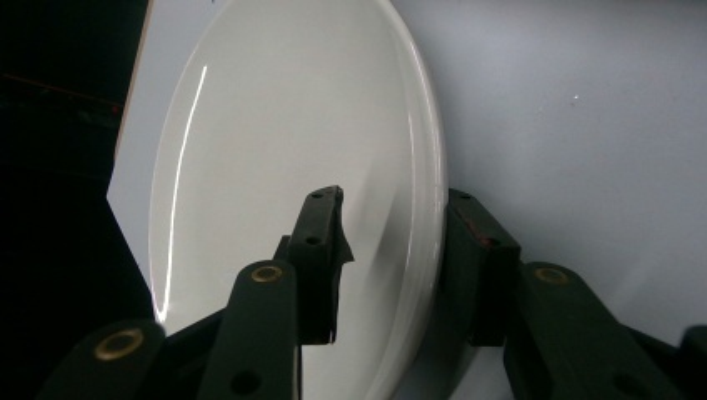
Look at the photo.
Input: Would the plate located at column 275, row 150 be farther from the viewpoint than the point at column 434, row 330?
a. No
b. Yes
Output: b.
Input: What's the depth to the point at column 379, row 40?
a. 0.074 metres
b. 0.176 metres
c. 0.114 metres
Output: c.
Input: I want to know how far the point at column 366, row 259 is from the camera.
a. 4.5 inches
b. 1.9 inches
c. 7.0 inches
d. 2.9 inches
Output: a.
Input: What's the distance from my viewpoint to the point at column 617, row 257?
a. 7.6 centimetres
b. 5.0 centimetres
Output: a.
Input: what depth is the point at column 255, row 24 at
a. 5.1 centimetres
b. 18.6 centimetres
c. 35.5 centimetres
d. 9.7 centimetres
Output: b.
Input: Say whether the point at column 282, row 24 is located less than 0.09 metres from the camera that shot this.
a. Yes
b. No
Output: b.
